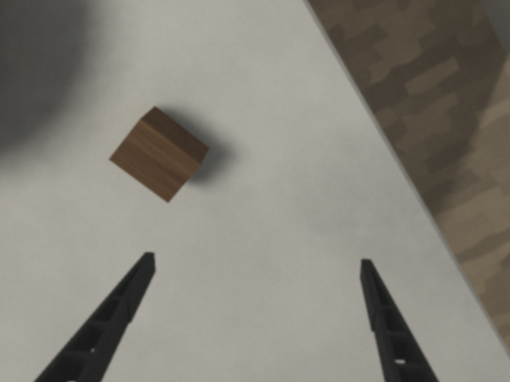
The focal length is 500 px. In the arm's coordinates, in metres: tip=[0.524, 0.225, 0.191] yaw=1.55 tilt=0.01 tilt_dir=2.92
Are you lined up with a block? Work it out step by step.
Block: pixel (160, 154)
Where the gripper would land: (269, 168)
Error right in the image ≈ -0.049 m
Error up in the image ≈ 0.015 m
Image right, in the arm's axes = (cos(yaw), sin(yaw)) = (cos(1.55), sin(1.55)) = (0.021, 1.000)
Image up, in the arm's axes = (-sin(yaw), cos(yaw)) = (-1.000, 0.021)
Move = error right · image right + error up · image up = -0.049 · (0.021, 1.000) + 0.015 · (-1.000, 0.021) = (-0.016, -0.049) m
Goal = tip + move = (0.524, 0.225) + (-0.016, -0.049) = (0.508, 0.176) m
Length of the move = √((-0.016)² + (-0.049)²) = 0.052 m
Lined up (within 0.02 m)? 0.052 ≥ 0.02, so no
